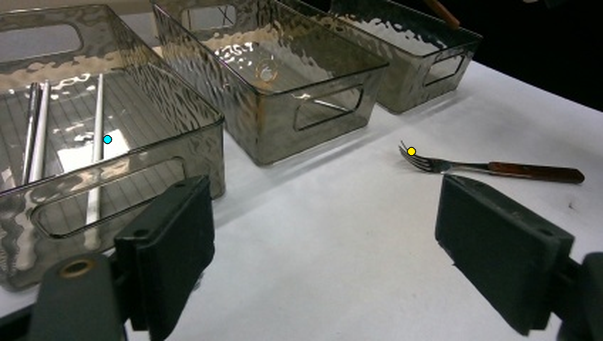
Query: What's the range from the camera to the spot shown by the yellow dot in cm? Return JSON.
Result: {"estimate_cm": 33.6}
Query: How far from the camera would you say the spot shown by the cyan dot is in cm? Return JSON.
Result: {"estimate_cm": 28.9}
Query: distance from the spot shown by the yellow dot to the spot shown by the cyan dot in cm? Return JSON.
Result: {"estimate_cm": 30.7}
